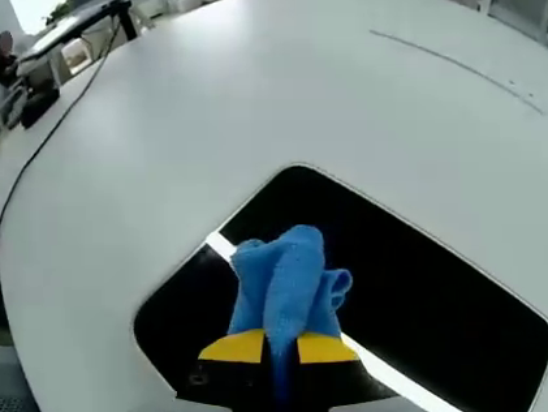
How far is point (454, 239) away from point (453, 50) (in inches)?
13.96

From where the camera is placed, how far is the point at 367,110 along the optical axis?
0.228 m

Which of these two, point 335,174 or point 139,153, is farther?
point 139,153

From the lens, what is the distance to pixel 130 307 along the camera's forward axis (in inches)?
5.73

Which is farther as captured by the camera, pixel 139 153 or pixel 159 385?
pixel 139 153

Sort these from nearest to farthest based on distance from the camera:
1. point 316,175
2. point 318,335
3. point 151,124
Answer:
point 318,335
point 316,175
point 151,124

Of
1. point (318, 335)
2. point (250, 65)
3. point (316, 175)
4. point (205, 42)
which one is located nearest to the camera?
point (318, 335)

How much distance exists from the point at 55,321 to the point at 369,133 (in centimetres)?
28.5

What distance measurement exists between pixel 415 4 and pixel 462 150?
57.7cm

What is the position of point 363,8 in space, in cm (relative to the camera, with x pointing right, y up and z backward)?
(18.6, 40.3, -43.4)

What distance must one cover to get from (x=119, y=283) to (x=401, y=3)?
760mm

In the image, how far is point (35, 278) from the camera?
0.162 metres

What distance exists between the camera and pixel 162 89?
295 millimetres

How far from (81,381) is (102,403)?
0.022 metres

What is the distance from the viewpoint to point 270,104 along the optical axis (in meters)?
0.244

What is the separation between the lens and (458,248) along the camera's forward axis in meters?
0.145

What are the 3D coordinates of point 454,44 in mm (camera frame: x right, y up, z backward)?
(305, 269, -327)

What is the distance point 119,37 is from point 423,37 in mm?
1087

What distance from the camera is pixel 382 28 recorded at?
0.358 m

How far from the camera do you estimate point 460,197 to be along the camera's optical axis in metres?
0.166

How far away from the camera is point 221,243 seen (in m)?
0.163

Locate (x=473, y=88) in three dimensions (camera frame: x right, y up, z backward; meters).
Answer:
(0.245, 0.145, -0.249)

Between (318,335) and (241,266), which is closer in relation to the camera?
(318,335)
